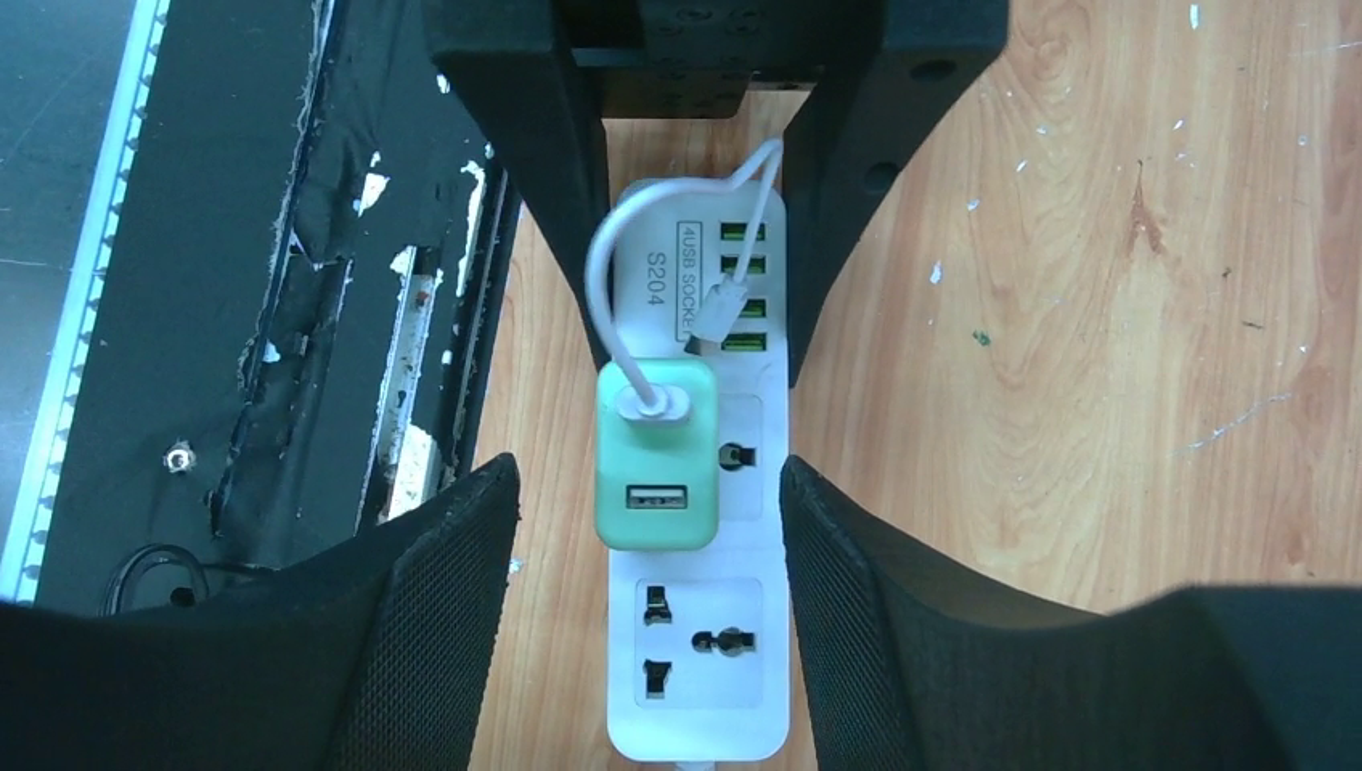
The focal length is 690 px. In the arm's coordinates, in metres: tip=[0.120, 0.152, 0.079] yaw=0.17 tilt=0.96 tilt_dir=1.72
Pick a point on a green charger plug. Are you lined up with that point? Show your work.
Green charger plug: pixel (654, 456)
Going straight down, the gripper lands at: (647, 471)
Offset right in the image: about 0.001 m
Offset up in the image: about 0.003 m
Image right, in the arm's axes = (cos(yaw), sin(yaw)) = (cos(0.17), sin(0.17)) = (0.986, 0.169)
Image up, in the arm's axes = (-sin(yaw), cos(yaw)) = (-0.169, 0.986)
Move = offset right * image right + offset up * image up = 0.001 * (0.986, 0.169) + 0.003 * (-0.169, 0.986) = (0.000, 0.003) m
Goal = tip + move = (0.120, 0.152) + (0.000, 0.003) = (0.120, 0.155) m
Length of the move = sqrt(0.000^2 + 0.003^2) = 0.003 m
Lined up (within 0.02 m)? 0.003 < 0.02, so yes
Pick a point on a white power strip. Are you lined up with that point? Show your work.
White power strip: pixel (712, 715)
Going straight down, the gripper lands at: (647, 471)
Offset right in the image: about 0.017 m
Offset up in the image: about -0.065 m
Image right, in the arm's axes = (cos(yaw), sin(yaw)) = (cos(0.17), sin(0.17)) = (0.986, 0.169)
Image up, in the arm's axes = (-sin(yaw), cos(yaw)) = (-0.169, 0.986)
Move = offset right * image right + offset up * image up = 0.017 * (0.986, 0.169) + (-0.065) * (-0.169, 0.986) = (0.028, -0.061) m
Goal = tip + move = (0.120, 0.152) + (0.028, -0.061) = (0.148, 0.091) m
Length of the move = sqrt(0.028^2 + (-0.061)^2) = 0.067 m
Lined up (within 0.02 m)? 0.067 >= 0.02, so no
